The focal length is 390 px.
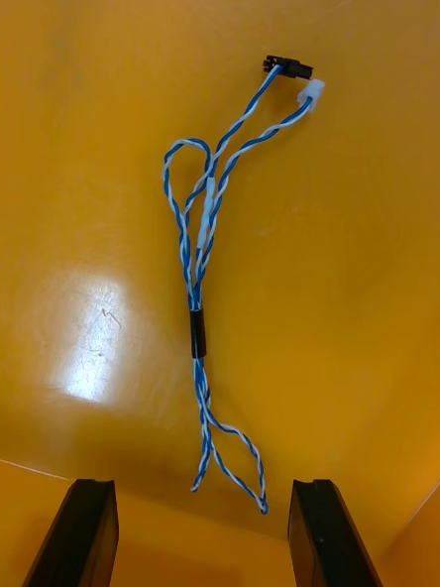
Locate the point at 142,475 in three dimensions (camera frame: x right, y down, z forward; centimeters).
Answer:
(-3.5, 8.3, 17.4)

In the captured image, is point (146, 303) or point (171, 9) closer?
point (171, 9)

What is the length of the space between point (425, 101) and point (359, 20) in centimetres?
3.2

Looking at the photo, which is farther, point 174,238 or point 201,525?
point 201,525

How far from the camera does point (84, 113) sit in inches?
4.79

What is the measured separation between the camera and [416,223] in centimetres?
13.7

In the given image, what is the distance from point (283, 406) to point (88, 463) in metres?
0.091

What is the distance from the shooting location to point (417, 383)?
161mm

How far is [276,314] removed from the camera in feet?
0.485

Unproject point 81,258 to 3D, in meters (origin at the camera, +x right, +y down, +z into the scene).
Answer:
(-0.049, -0.012, 0.138)

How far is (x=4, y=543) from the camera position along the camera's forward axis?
146 mm

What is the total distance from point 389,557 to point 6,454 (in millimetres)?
192

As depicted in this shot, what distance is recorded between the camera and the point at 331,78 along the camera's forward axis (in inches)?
4.76

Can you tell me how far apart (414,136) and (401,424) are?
0.115 metres

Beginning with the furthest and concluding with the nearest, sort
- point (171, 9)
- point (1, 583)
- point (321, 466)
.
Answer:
point (321, 466)
point (1, 583)
point (171, 9)

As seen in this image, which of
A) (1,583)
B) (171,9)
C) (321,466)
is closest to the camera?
(171,9)

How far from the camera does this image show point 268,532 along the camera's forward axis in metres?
0.189

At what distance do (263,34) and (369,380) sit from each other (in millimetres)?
129

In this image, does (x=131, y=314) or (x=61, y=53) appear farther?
(x=131, y=314)

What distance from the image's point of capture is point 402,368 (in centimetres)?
15.8

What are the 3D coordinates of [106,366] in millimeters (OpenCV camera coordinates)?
(-45, 29, 153)

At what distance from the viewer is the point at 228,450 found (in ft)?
0.558

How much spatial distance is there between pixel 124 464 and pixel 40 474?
3.9 cm
